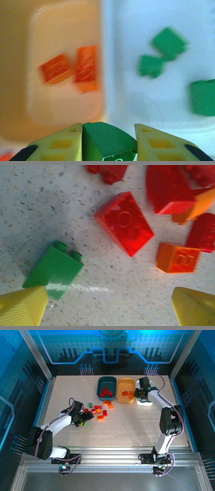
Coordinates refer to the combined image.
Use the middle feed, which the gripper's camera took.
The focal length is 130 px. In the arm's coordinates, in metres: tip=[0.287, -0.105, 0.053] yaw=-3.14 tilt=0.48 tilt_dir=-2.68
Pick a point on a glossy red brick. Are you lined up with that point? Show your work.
Glossy red brick: pixel (124, 223)
Spot straight below the gripper: (91, 268)
Gap right in the image: about 0.023 m
Gap up in the image: about 0.046 m
Image right, in the arm's axes = (cos(yaw), sin(yaw)) = (cos(-3.14), sin(-3.14)) = (-1.000, -0.002)
Image up, in the arm's axes = (-sin(yaw), cos(yaw)) = (0.002, -1.000)
Move = gap right * image right + gap up * image up = 0.023 * (-1.000, -0.002) + 0.046 * (0.002, -1.000) = (-0.023, -0.046) m
Target = tip + move = (0.287, -0.105) + (-0.023, -0.046) = (0.264, -0.151) m
Length of the move = sqrt((-0.023)^2 + (-0.046)^2) = 0.051 m
Lined up (within 0.02 m)? 0.051 >= 0.02, so no
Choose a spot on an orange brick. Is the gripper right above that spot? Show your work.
Orange brick: pixel (177, 258)
Spot straight below the gripper: (91, 268)
Gap right in the image: about 0.095 m
Gap up in the image: about 0.004 m
Image right, in the arm's axes = (cos(yaw), sin(yaw)) = (cos(-3.14), sin(-3.14)) = (-1.000, -0.002)
Image up, in the arm's axes = (-sin(yaw), cos(yaw)) = (0.002, -1.000)
Move = gap right * image right + gap up * image up = 0.095 * (-1.000, -0.002) + 0.004 * (0.002, -1.000) = (-0.095, -0.004) m
Target = tip + move = (0.287, -0.105) + (-0.095, -0.004) = (0.192, -0.109) m
Length of the move = sqrt((-0.095)^2 + (-0.004)^2) = 0.095 m
Lined up (within 0.02 m)? 0.095 >= 0.02, so no
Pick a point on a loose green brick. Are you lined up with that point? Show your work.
Loose green brick: pixel (54, 272)
Spot straight below the gripper: (91, 268)
Gap right in the image: about -0.035 m
Gap up in the image: about 0.010 m (as if seen from straight overhead; perspective puts the point's pixel below the landing spot)
Image right, in the arm's axes = (cos(yaw), sin(yaw)) = (cos(-3.14), sin(-3.14)) = (-1.000, -0.002)
Image up, in the arm's axes = (-sin(yaw), cos(yaw)) = (0.002, -1.000)
Move = gap right * image right + gap up * image up = -0.035 * (-1.000, -0.002) + 0.010 * (0.002, -1.000) = (0.035, -0.010) m
Target = tip + move = (0.287, -0.105) + (0.035, -0.010) = (0.322, -0.115) m
Length of the move = sqrt(0.035^2 + (-0.010)^2) = 0.036 m
Lined up (within 0.02 m)? 0.036 >= 0.02, so no
